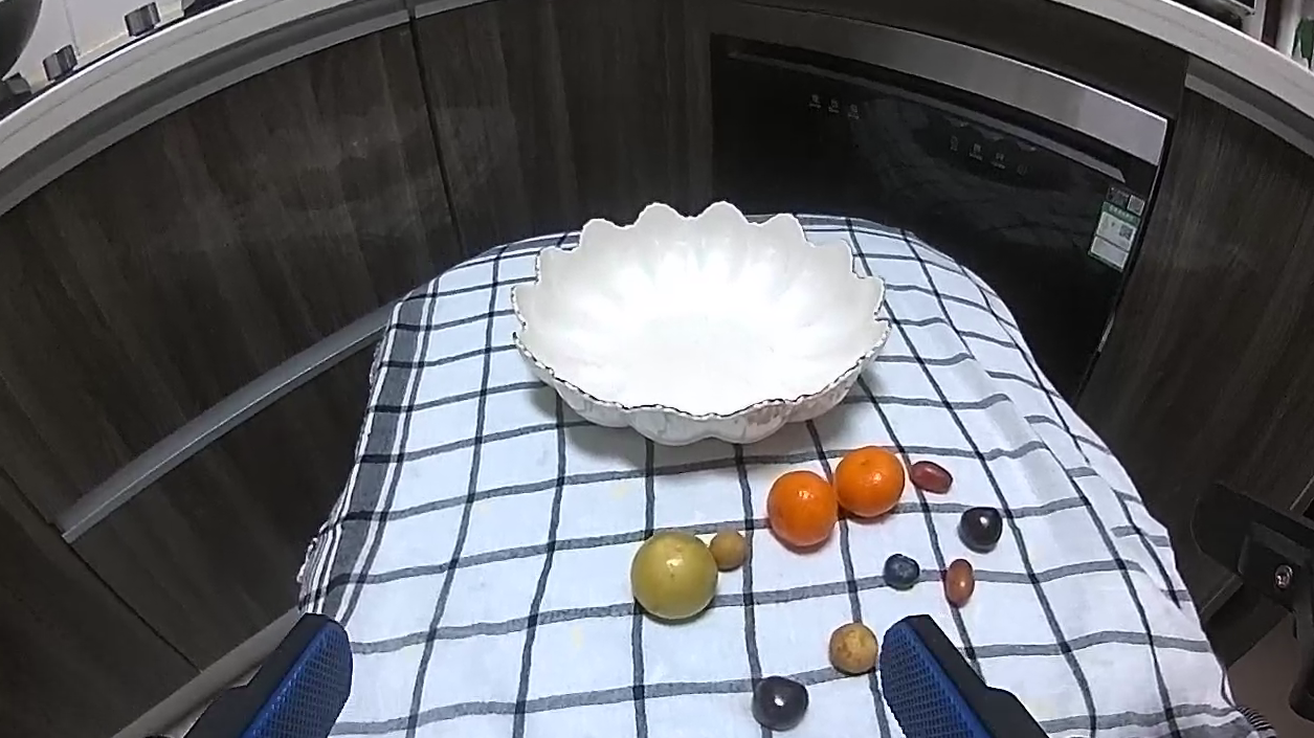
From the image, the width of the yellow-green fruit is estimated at 4.7cm.
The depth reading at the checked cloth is 30.6cm.
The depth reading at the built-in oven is 61.6cm.
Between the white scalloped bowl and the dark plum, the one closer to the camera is the dark plum.
